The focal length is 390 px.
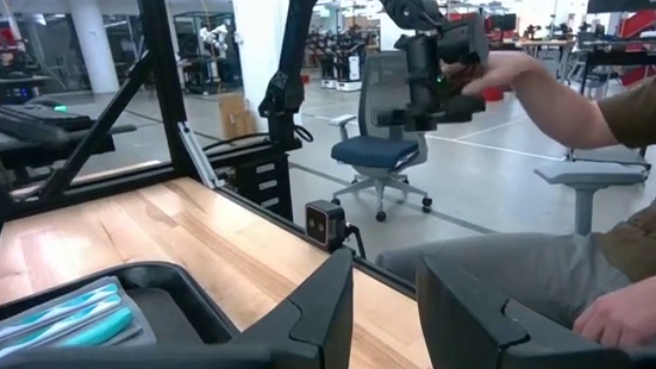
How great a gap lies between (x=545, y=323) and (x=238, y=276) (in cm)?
38.1

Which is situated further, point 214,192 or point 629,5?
point 629,5

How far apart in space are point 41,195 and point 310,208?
1.533ft

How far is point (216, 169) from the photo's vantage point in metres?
0.792

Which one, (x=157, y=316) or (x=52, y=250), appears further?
(x=52, y=250)

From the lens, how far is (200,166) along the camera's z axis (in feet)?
2.324

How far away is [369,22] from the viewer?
13.955 ft

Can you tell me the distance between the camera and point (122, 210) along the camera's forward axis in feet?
2.021

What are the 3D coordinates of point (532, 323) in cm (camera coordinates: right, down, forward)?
(3.4, 2.3, 6.2)

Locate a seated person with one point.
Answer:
(632, 219)

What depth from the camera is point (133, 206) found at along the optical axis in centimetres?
62.3

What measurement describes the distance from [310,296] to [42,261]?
1.751ft

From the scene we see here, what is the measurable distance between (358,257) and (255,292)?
0.383ft

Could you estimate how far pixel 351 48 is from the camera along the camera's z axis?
168.11 inches

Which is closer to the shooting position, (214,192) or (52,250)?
(52,250)

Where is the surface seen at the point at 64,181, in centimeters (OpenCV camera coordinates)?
(-42.8, -0.4, 64.7)

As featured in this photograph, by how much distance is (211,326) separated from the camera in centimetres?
31.5

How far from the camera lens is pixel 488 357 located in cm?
5.9
